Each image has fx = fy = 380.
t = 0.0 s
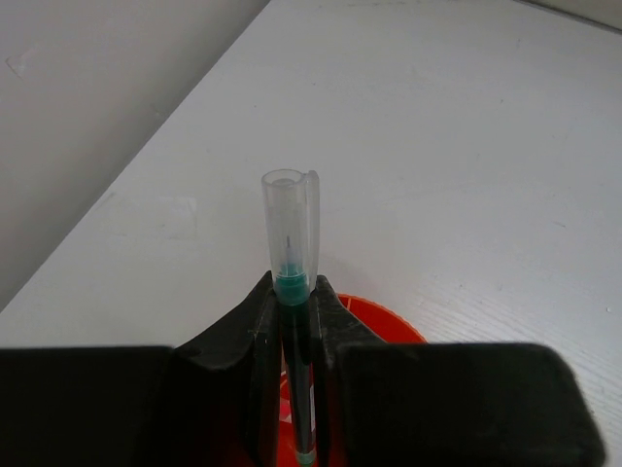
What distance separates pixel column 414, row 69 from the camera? 42.2 cm
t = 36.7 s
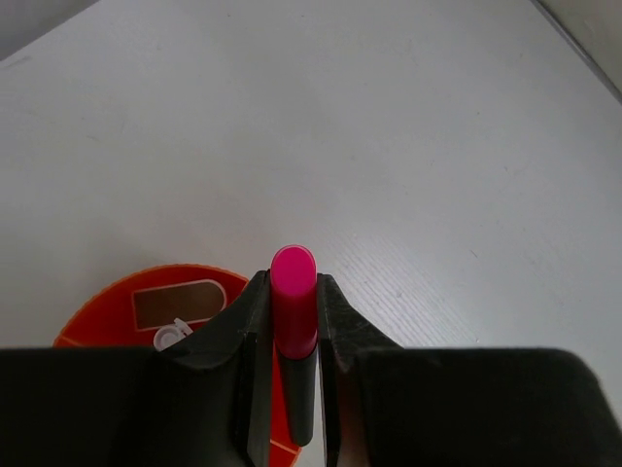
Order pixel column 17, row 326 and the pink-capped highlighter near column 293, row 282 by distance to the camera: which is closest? the pink-capped highlighter near column 293, row 282
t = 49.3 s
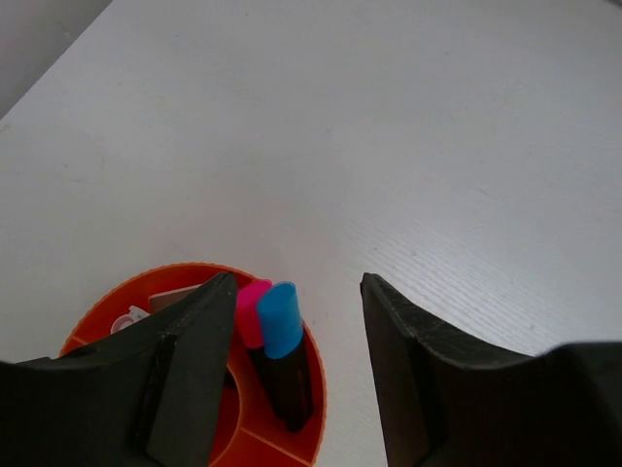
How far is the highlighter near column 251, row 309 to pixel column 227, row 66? 26.1 cm
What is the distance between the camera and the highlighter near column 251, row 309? 18.9 cm
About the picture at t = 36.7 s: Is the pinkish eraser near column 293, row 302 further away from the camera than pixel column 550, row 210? no
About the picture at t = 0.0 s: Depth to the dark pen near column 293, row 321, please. 11.0 cm
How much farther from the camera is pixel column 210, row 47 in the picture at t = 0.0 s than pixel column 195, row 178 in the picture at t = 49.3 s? 11.9 cm
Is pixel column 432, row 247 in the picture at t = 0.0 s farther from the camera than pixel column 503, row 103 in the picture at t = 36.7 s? no
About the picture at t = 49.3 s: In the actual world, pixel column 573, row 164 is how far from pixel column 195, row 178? 34.7 cm
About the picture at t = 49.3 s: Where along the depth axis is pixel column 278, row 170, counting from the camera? 33.2 cm
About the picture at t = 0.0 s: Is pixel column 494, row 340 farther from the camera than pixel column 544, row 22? no
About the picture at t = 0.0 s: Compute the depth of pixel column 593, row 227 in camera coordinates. 34.4 cm
